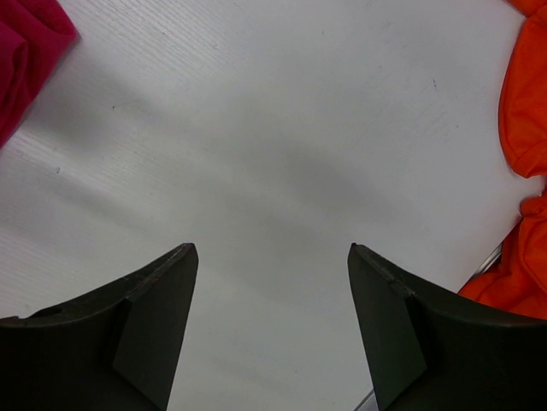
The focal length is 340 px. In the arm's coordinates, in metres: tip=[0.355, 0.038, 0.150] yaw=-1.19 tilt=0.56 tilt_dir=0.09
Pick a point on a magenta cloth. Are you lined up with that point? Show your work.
Magenta cloth: at (37, 30)
Where the gripper would land: (242, 175)
Offset right in the image ≈ -0.136 m
Offset up in the image ≈ 0.109 m
Image right, in the arm's axes = (cos(yaw), sin(yaw)) = (cos(-1.19), sin(-1.19)) = (0.372, -0.928)
Image up, in the arm's axes = (-sin(yaw), cos(yaw)) = (0.928, 0.372)
Move = offset right · image right + offset up · image up = -0.136 · (0.372, -0.928) + 0.109 · (0.928, 0.372) = (0.051, 0.167) m
New position = tip + move = (0.355, 0.038) + (0.051, 0.167) = (0.406, 0.205) m
Length of the move = √(0.051² + 0.167²) = 0.175 m
Lined up (within 0.02 m)? 0.175 ≥ 0.02, so no
